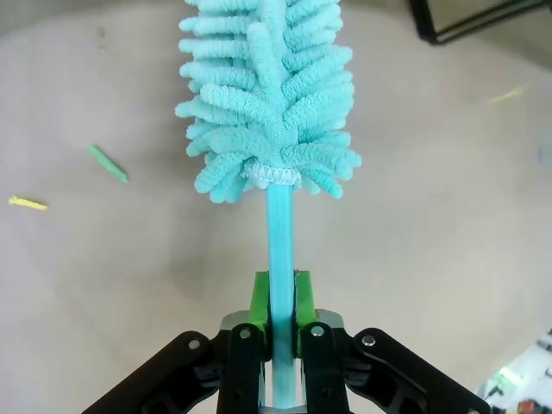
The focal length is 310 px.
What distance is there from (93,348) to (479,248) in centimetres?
36.5

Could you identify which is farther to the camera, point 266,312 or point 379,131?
point 379,131

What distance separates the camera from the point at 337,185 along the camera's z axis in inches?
5.17

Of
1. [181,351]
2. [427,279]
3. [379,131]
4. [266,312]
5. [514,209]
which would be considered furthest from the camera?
[514,209]

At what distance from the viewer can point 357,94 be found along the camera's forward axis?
0.717 feet

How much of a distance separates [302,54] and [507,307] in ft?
1.33

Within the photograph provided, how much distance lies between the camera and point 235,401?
3.10 inches

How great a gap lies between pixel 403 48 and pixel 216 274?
235mm

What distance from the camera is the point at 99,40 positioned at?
0.531ft

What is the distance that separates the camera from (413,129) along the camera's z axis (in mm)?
237

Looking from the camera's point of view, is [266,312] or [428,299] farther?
[428,299]

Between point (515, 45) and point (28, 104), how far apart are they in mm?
510

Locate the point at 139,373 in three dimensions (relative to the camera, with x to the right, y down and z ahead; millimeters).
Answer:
(-46, 53, 87)

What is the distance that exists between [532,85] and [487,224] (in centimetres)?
21.7

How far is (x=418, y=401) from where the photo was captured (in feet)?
0.25

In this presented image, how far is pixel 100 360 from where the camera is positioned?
18.7 cm

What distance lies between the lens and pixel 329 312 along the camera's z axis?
0.12m

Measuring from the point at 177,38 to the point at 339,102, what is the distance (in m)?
0.13

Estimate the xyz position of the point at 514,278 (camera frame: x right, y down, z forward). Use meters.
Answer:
(0.305, 0.085, 0.314)

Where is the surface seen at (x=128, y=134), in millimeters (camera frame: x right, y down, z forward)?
(-93, -49, 177)

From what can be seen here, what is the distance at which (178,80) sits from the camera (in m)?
0.18

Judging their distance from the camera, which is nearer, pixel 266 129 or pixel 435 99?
pixel 266 129

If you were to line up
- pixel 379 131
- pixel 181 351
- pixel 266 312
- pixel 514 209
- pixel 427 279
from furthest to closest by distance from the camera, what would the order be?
1. pixel 514 209
2. pixel 427 279
3. pixel 379 131
4. pixel 266 312
5. pixel 181 351
